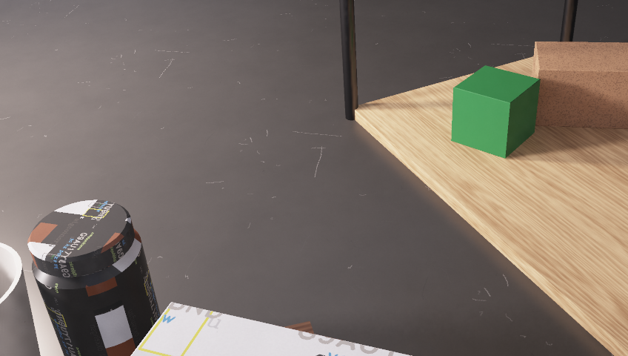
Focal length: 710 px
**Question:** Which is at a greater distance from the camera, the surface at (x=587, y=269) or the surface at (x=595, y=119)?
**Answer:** The surface at (x=595, y=119).

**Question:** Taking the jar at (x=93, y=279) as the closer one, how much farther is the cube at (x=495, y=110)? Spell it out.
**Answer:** Two hundred twenty-nine millimetres.

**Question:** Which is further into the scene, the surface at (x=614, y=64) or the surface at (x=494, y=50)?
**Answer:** The surface at (x=494, y=50).

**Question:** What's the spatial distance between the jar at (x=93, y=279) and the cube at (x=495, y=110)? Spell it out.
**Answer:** Three hundred ninety-two millimetres.

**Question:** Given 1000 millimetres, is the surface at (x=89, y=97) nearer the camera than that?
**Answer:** Yes.

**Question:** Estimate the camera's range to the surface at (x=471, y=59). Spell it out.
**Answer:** Eight hundred eighty-two millimetres.

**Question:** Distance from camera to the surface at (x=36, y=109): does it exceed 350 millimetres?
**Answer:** Yes.

